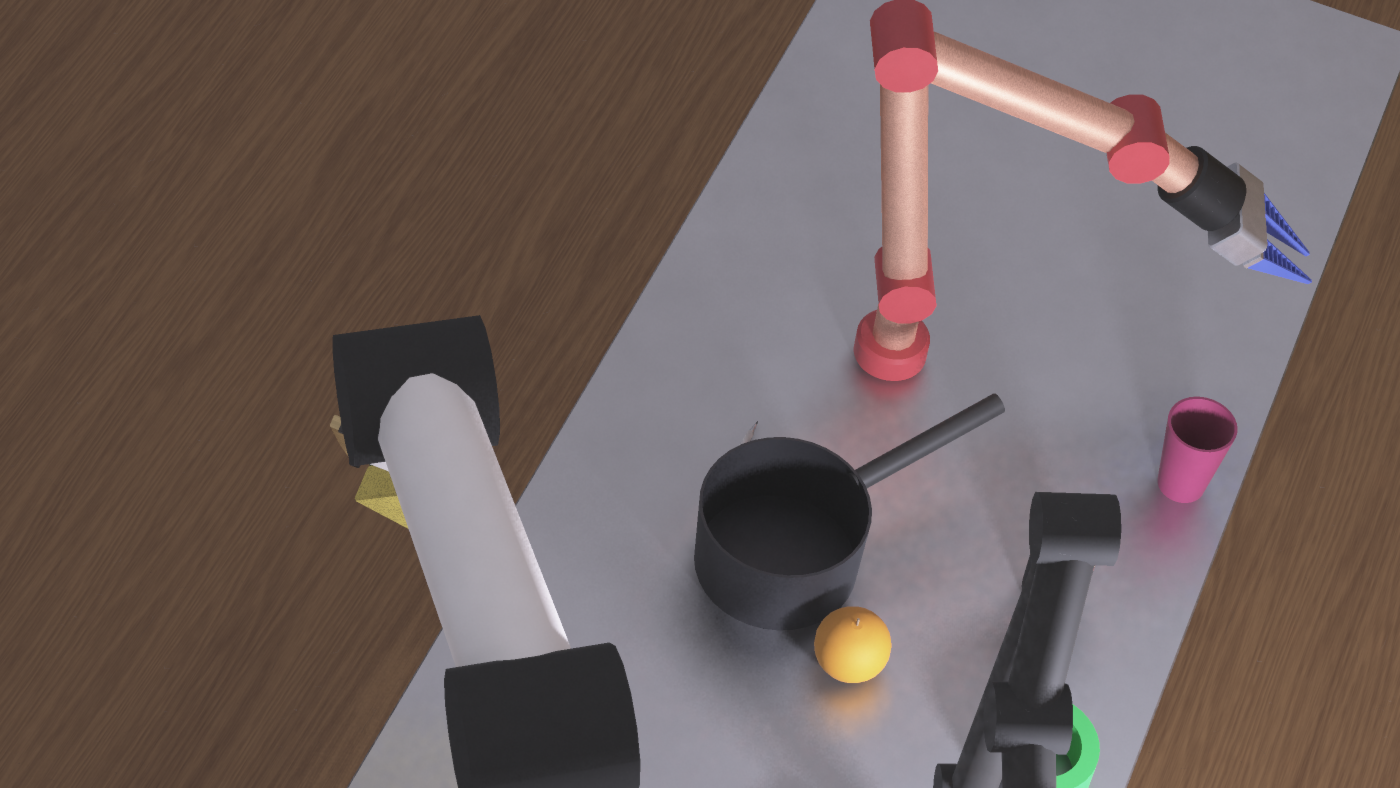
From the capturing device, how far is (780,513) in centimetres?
282.8

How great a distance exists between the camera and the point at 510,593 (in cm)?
192.9

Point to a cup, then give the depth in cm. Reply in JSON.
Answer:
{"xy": [1194, 447], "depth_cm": 280.0}

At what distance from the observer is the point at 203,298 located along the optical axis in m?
4.06

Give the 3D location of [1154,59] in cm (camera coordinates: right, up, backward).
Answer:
(53.7, 39.5, -328.8)

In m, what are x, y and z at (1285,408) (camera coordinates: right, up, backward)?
(0.862, -0.021, -4.099)

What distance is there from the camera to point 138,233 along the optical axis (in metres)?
4.13

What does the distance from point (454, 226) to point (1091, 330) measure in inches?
56.10

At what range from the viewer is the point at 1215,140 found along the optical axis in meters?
3.21

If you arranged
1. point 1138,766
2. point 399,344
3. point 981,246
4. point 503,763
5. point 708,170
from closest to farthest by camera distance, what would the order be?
point 503,763
point 399,344
point 981,246
point 1138,766
point 708,170

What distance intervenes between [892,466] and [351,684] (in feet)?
3.83

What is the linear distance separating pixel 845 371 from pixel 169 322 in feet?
4.65

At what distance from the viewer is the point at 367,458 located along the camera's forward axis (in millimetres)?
2139

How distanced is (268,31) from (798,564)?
1947 millimetres

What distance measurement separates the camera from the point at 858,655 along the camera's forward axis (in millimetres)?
2664

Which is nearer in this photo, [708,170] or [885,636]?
[885,636]

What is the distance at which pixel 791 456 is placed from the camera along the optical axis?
2792mm

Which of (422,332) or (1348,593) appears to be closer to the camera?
(422,332)
